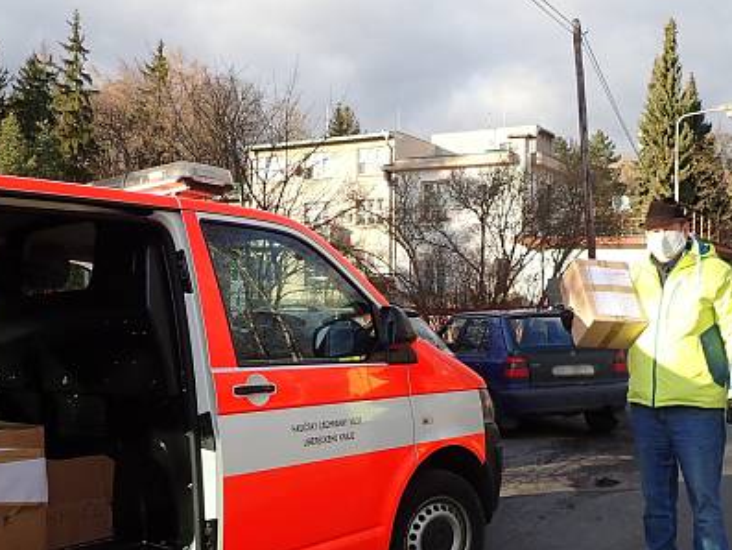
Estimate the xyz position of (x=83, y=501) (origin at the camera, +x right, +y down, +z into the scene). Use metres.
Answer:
(-1.34, 1.08, 4.33)

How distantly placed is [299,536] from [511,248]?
66.7 feet

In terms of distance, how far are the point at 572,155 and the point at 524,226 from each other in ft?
62.3

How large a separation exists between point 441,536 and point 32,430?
225 centimetres

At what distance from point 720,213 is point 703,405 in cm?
5297

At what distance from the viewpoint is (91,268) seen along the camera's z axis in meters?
4.62

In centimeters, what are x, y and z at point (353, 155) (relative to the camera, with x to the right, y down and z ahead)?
(-65, -613, 4649)

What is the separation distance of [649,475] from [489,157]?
122 feet

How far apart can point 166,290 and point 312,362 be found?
757mm

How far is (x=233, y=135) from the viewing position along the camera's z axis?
1775cm

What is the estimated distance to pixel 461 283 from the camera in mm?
23156

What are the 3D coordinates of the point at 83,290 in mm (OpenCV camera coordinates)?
(-1435, 81, 4649)

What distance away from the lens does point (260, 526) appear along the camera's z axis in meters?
3.92

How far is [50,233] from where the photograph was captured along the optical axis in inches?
185

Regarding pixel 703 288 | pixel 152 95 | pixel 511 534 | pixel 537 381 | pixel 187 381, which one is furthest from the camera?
pixel 152 95

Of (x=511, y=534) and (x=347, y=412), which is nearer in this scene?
(x=347, y=412)

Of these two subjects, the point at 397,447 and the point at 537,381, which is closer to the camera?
the point at 397,447

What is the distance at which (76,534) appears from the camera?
4.31 meters

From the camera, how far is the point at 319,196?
799 inches

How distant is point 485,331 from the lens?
11.1 metres

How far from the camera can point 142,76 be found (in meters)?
26.0

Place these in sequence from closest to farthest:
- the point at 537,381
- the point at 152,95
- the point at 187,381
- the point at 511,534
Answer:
the point at 187,381 → the point at 511,534 → the point at 537,381 → the point at 152,95
